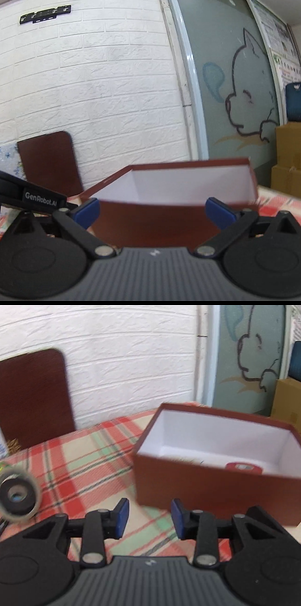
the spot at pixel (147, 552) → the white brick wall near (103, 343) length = 0.485 meters.
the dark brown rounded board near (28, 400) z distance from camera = 0.373 meters.
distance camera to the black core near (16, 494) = 0.266 meters.
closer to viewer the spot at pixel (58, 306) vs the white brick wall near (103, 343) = The spot at pixel (58, 306).
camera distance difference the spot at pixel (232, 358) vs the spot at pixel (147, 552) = 0.499 meters.
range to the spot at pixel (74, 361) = 0.417 meters.
